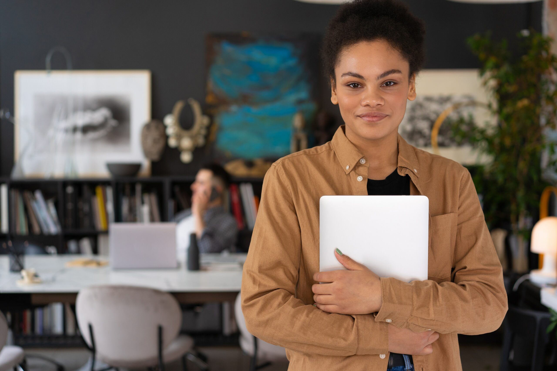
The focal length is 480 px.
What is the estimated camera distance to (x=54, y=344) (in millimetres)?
4008

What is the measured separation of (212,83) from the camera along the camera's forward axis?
4.40 metres

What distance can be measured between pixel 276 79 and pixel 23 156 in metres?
2.40

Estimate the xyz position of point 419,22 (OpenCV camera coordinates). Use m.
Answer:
(0.35, -0.41, 1.21)

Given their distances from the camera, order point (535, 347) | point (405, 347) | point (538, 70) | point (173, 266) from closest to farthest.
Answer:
1. point (405, 347)
2. point (535, 347)
3. point (173, 266)
4. point (538, 70)

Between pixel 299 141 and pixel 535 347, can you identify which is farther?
pixel 299 141

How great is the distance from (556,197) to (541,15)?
5.49 feet

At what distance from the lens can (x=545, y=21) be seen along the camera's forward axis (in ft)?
13.9

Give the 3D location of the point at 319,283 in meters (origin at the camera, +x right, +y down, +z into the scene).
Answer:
(0.09, 0.22, 1.10)

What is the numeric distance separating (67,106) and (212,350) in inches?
100

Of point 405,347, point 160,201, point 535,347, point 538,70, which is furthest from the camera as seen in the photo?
point 160,201

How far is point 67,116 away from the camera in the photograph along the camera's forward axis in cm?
438

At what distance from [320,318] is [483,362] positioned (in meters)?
3.22

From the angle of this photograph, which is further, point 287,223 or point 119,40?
point 119,40

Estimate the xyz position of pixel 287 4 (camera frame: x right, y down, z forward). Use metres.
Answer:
(0.08, -1.67, 4.43)

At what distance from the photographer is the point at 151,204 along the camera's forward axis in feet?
14.0

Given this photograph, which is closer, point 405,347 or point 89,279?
point 405,347

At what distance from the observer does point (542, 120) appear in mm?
4062

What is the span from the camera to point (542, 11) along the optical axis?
14.1ft

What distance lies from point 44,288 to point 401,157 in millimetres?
2192

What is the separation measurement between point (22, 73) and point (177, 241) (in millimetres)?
2206

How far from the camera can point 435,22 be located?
4395 millimetres

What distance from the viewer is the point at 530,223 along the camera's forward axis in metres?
3.98
